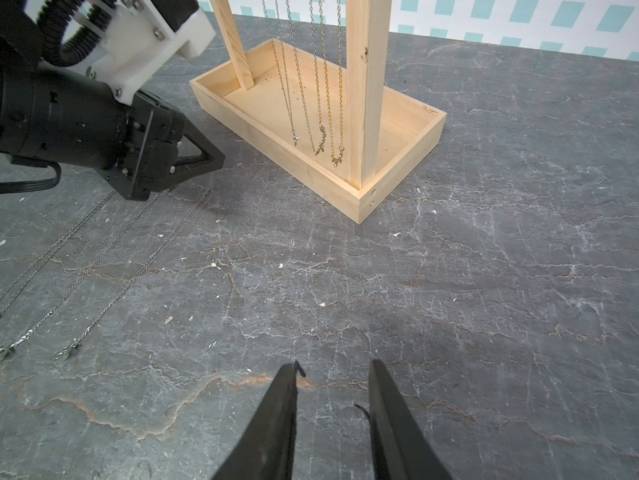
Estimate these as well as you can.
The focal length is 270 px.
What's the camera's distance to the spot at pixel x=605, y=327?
20.0 cm, roughly.
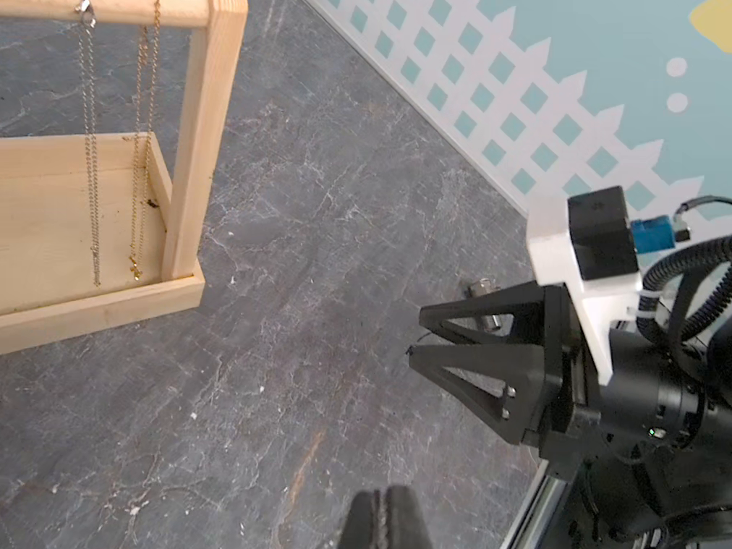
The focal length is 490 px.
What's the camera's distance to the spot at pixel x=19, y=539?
28.9 cm, roughly.
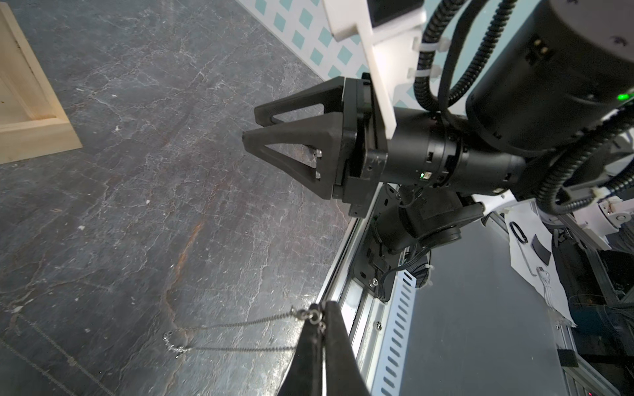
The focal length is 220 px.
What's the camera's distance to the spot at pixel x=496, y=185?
16.1 cm, roughly.
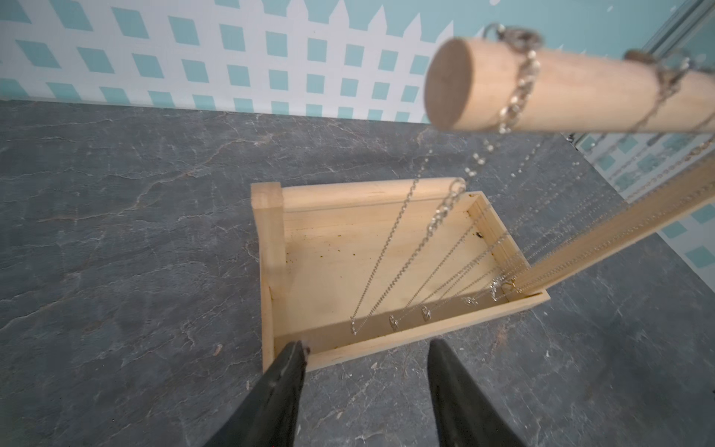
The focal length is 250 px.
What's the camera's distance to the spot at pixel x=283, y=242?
16.8 cm, roughly.
